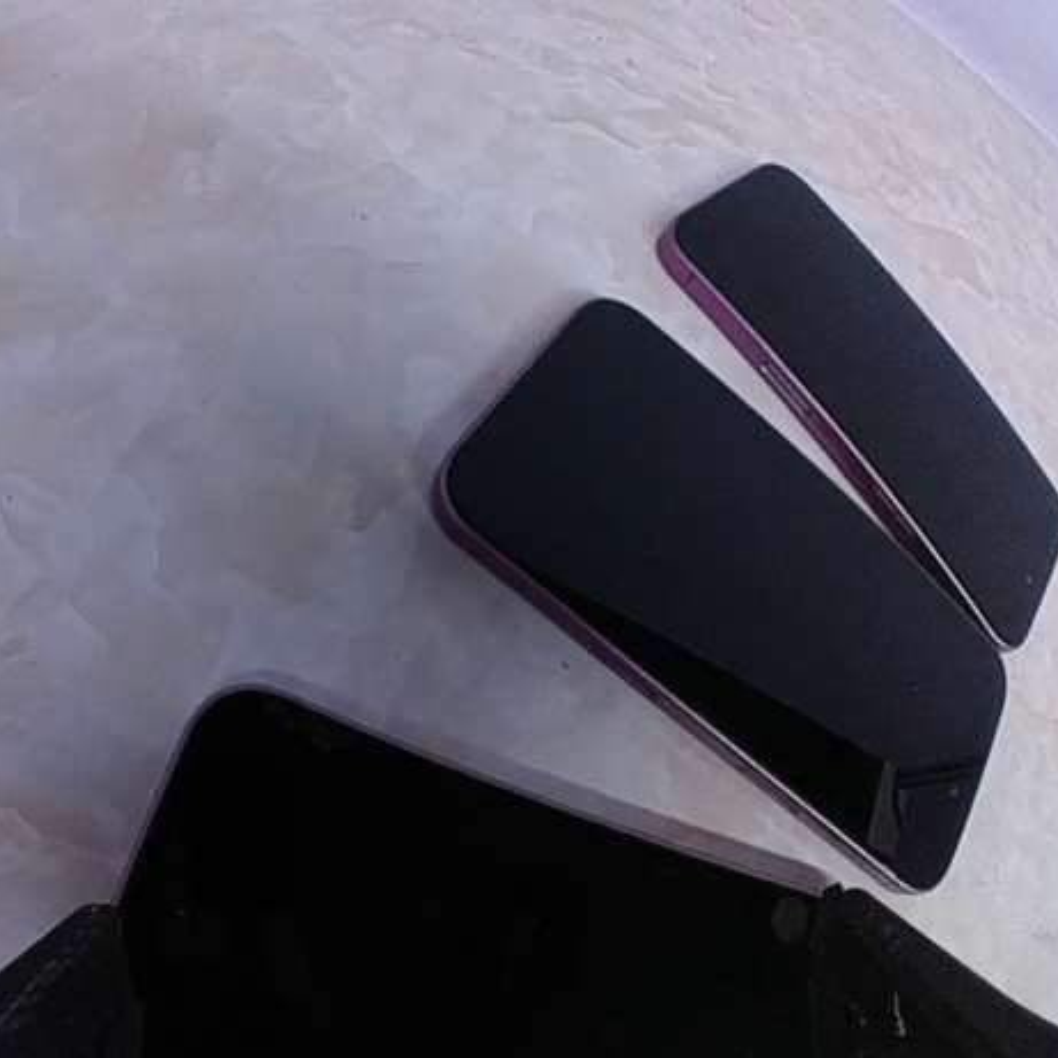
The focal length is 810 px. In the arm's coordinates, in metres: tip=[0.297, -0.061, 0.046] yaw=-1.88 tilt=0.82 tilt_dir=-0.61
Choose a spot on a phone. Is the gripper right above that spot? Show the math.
Phone: pixel (763, 253)
Spot straight below the gripper: (413, 922)
Gap right in the image ≈ 0.093 m
Gap up in the image ≈ 0.153 m
Image right, in the arm's axes = (cos(yaw), sin(yaw)) = (cos(-1.88), sin(-1.88)) = (-0.304, -0.953)
Image up, in the arm's axes = (-sin(yaw), cos(yaw)) = (0.953, -0.304)
Move = gap right × image right + gap up × image up = 0.093 × (-0.304, -0.953) + 0.153 × (0.953, -0.304) = (0.118, -0.135) m
Target = tip + move = (0.297, -0.061) + (0.118, -0.135) = (0.415, -0.196) m
Distance to move = √(0.118² + (-0.135)²) = 0.179 m
Lined up (within 0.02 m)? 0.179 ≥ 0.02, so no
